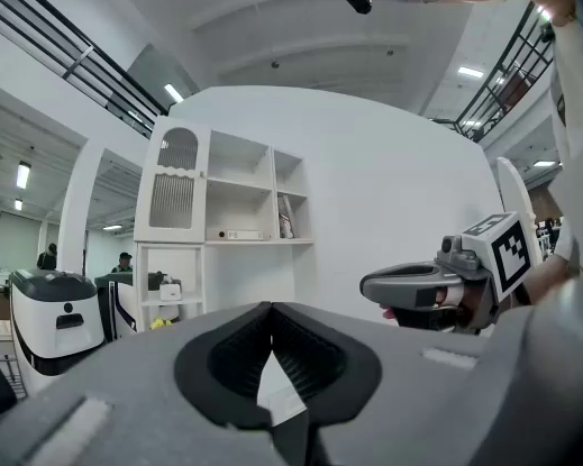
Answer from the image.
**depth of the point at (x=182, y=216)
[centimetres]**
63.7 centimetres.

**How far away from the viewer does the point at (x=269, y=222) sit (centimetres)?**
99.2 centimetres.

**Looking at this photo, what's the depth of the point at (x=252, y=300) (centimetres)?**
133.2 centimetres.

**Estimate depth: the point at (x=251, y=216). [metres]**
1.126 metres.

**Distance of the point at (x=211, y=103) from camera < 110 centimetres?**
No.

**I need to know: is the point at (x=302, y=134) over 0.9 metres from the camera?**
Yes.

